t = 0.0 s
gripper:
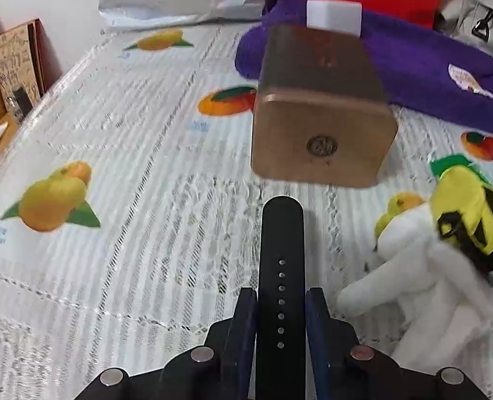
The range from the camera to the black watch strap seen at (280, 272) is 12 cm.
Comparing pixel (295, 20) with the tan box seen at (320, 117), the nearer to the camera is the tan box seen at (320, 117).
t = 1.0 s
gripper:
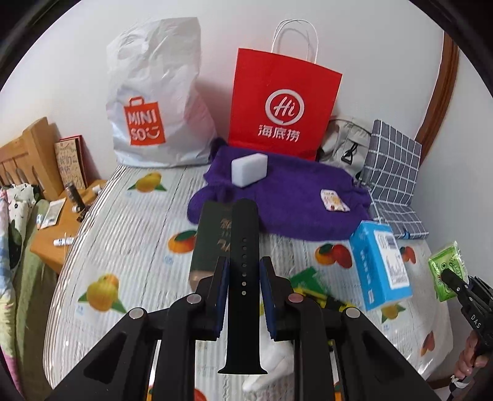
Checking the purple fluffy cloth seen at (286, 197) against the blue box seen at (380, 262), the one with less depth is the blue box.
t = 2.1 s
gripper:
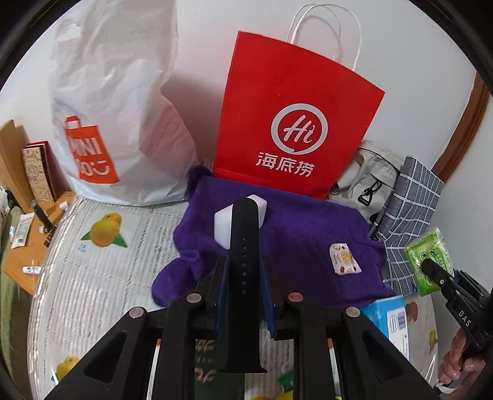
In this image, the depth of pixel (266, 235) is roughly 30 cm.
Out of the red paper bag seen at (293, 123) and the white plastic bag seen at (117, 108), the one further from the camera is the red paper bag.
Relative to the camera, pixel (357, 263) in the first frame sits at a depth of 16 cm.
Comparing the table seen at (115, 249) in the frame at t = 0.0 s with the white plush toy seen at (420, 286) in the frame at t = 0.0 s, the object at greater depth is the table.
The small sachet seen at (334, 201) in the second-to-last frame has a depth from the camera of 40 cm.
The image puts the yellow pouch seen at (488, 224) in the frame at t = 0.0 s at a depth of 12 cm.
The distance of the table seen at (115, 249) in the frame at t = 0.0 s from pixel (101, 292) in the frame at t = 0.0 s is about 3 cm.
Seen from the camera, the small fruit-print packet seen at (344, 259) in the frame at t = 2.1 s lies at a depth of 30 cm.
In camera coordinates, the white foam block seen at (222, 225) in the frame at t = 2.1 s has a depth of 24 cm.
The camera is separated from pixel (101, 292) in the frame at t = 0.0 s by 14 cm.
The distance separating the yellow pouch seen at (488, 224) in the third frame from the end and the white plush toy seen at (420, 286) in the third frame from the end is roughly 5 cm.
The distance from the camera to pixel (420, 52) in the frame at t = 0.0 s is 34 cm.
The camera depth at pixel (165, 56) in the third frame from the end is 30 cm.
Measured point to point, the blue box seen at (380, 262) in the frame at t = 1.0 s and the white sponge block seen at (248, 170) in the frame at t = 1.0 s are 29 cm apart.
